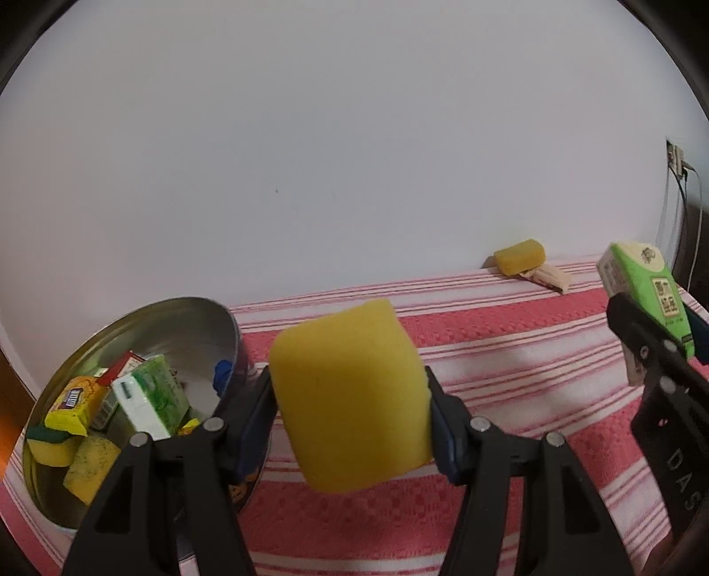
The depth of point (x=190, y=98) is 21.3 cm.
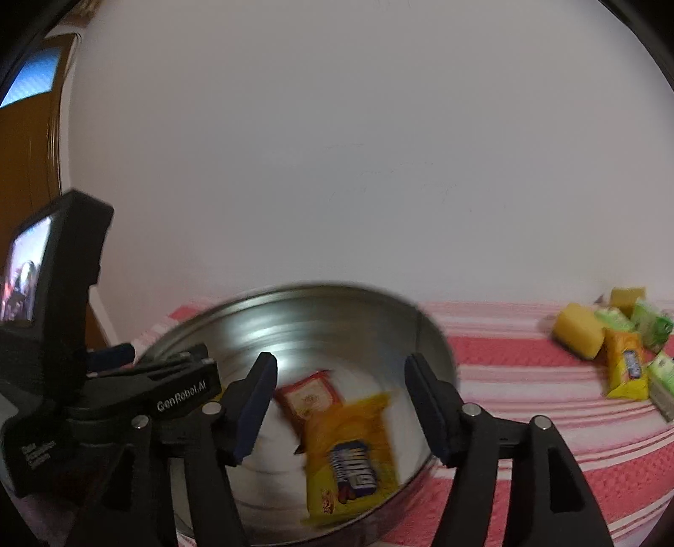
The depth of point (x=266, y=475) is 16.4 cm.
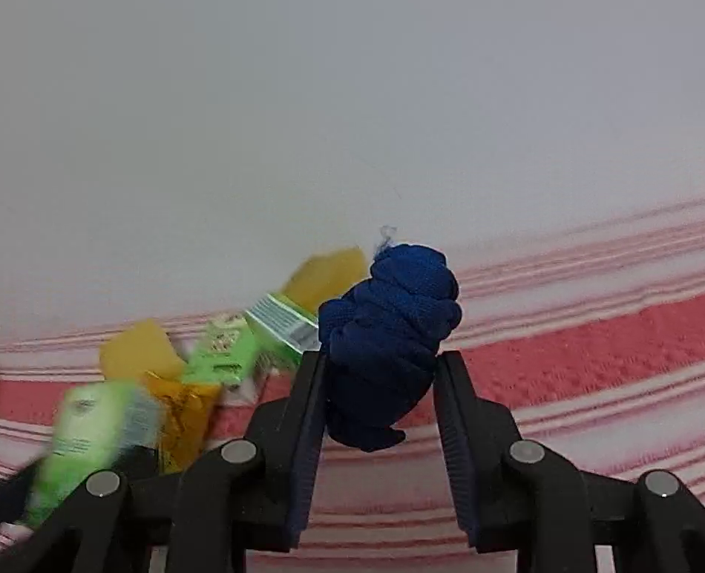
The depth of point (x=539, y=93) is 27.4 cm.
